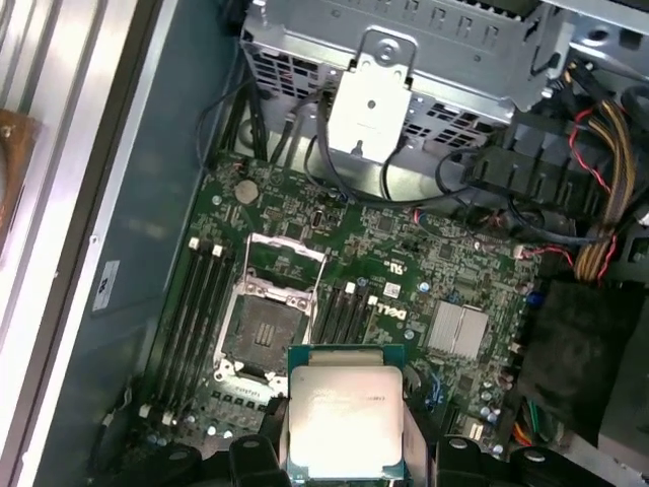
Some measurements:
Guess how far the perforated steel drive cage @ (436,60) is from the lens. 26.9 centimeters
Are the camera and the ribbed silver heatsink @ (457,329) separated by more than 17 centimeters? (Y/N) Y
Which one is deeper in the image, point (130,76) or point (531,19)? Point (531,19)
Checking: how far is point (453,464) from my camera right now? 9.8 centimeters
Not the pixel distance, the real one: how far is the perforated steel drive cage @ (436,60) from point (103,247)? 23.6 centimeters
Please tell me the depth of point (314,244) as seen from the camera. 35.2 centimeters
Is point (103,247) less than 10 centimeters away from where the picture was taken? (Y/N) N
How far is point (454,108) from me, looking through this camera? 27.6 centimeters
